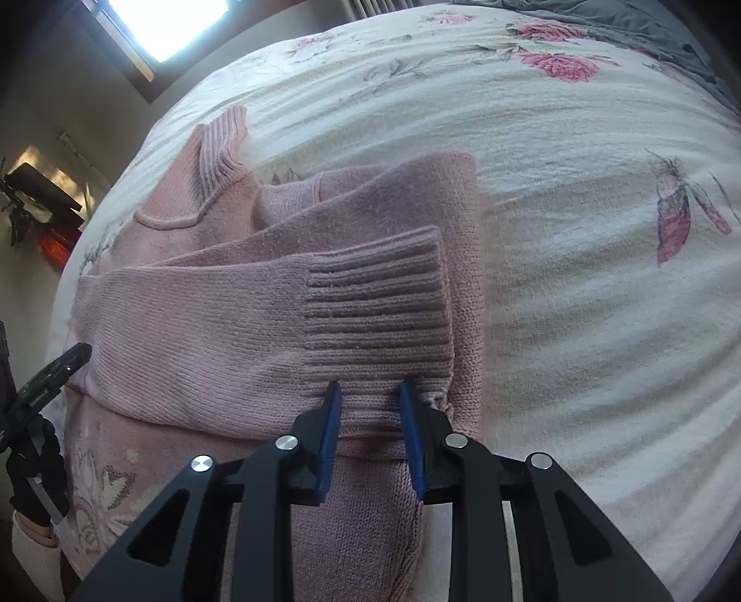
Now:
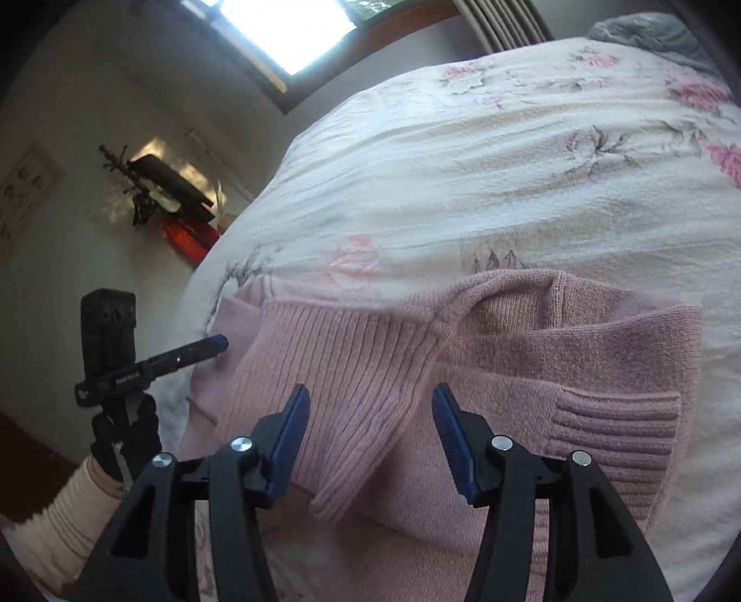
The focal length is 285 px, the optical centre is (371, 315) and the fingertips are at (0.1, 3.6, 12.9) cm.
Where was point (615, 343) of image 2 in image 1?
[362, 203]
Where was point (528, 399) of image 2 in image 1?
[284, 272]
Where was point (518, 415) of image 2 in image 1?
[278, 289]
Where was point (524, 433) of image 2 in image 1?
[285, 304]
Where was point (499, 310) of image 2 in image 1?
[267, 212]
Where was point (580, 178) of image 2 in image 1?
[365, 97]
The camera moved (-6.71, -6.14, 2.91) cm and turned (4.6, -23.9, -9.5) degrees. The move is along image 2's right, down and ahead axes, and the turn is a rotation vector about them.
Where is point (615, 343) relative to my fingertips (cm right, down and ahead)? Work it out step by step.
Match in image 1: (362, 203)
Lens distortion: too large to triangulate
Estimated depth ≈ 11.2 cm
Right of the camera ≈ 13.3 cm
Down from the camera ≈ 1.6 cm
Offset = (right, down, depth) − fingertips = (13.3, 1.6, 11.2) − (0.1, 3.6, 12.9) = (13.2, -2.0, -1.7) cm
Between the fingers? no
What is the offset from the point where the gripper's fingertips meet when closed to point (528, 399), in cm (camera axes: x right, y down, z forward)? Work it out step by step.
Match in image 1: (284, 272)
Lens distortion: too large to triangulate
Estimated depth ≈ 13.8 cm
Right of the camera ≈ 8.8 cm
Down from the camera ≈ 4.8 cm
Offset = (right, down, depth) − fingertips = (8.8, 4.8, 13.8) − (0.1, 3.6, 12.9) = (8.7, 1.2, 0.9) cm
Between the fingers? no
